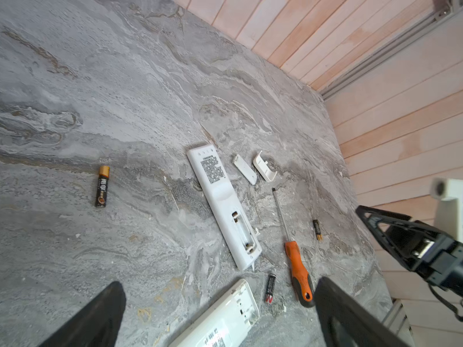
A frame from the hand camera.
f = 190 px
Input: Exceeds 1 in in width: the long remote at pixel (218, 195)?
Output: Yes
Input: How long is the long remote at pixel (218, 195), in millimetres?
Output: 181 mm
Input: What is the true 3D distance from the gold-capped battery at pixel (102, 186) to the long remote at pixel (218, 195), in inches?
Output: 5.8 in
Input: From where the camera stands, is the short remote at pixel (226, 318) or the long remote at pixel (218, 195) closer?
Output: The short remote
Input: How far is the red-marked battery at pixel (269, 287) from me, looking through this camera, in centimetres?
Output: 30.8 cm
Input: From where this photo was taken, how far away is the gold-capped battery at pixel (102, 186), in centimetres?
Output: 20.9 cm
